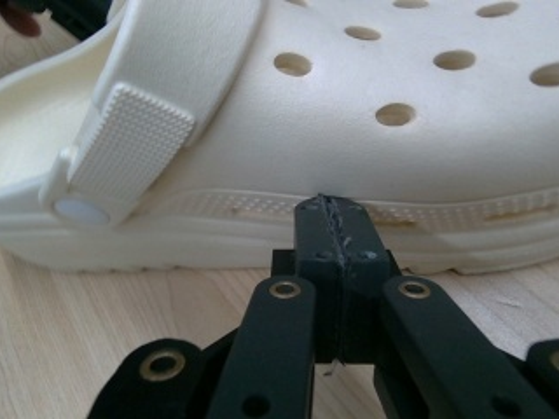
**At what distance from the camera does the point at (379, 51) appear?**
About 9.6 cm.

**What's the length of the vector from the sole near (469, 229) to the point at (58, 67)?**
It comes to 18.1 cm.

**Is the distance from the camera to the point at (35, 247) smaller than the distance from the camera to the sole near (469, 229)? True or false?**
false

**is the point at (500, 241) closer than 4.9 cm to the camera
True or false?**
false

